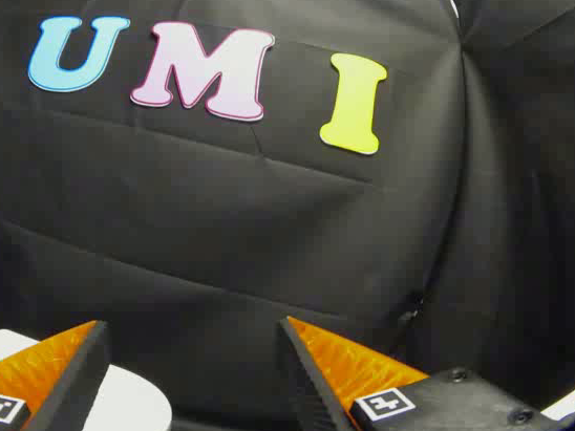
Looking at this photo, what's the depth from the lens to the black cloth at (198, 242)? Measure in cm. Roughly 77.7 centimetres.
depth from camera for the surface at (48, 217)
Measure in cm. Roughly 73.5 centimetres.
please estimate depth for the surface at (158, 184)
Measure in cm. Roughly 78.2 centimetres.
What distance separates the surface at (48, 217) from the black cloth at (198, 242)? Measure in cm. Roughly 41.2 centimetres.
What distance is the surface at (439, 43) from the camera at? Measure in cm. Roughly 95.8 centimetres.
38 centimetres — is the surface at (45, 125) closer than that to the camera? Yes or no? No.
